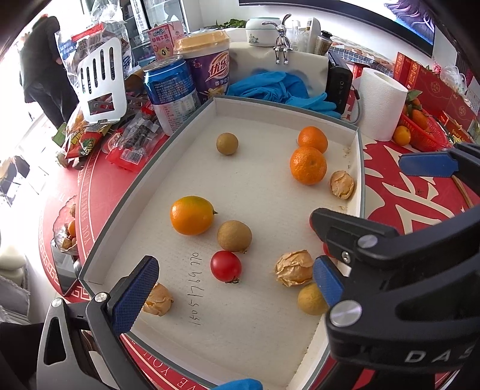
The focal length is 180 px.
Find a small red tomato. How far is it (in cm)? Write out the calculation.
Position in the image: (225, 265)
Edges: (210, 263), (241, 270)
Span in pixels = √((241 − 210)² + (270 − 263)²) = 32 px
Physical span ≈ 2.4 cm
Distance from the camera = focal length × physical span / span in pixels = 180 × 2.4 / 32 = 13.5 cm
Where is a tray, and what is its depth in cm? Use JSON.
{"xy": [252, 331], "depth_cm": 11.8}
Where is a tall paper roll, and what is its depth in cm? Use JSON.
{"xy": [377, 111], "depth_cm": 17.8}
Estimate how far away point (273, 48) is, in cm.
18.8
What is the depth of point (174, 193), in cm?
19.0
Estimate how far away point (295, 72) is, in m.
0.210
